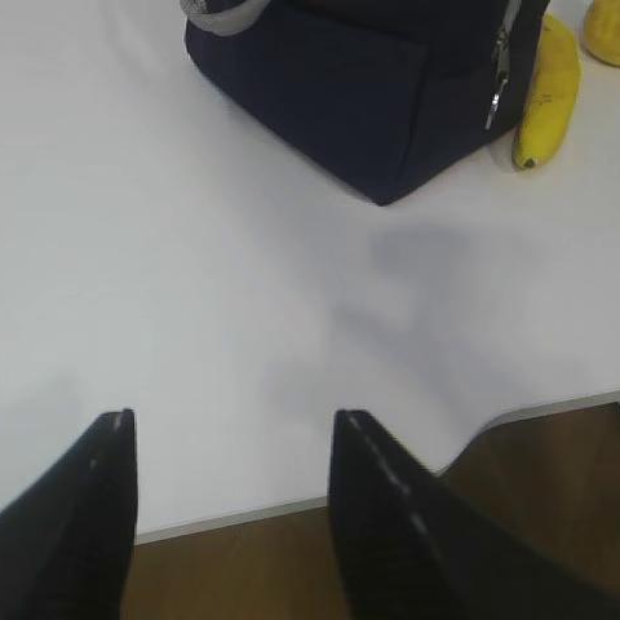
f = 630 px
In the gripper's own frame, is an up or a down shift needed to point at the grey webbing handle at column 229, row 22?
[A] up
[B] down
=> A
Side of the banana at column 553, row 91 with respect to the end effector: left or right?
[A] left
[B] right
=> B
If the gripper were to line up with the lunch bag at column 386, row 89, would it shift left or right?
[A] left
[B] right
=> B
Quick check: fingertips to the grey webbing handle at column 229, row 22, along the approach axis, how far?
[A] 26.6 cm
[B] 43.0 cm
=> A
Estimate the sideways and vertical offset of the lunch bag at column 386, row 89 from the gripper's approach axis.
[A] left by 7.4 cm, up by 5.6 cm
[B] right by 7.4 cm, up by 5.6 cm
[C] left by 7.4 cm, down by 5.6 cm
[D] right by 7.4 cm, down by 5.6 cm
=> B
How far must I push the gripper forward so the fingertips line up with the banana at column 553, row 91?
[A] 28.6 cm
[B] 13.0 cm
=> A
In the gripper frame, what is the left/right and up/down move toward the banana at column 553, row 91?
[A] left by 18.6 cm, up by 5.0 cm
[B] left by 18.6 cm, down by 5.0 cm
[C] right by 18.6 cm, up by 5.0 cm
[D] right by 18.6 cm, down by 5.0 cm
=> C
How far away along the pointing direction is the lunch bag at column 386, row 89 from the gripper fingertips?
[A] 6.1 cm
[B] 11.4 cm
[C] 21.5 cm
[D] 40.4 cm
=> C
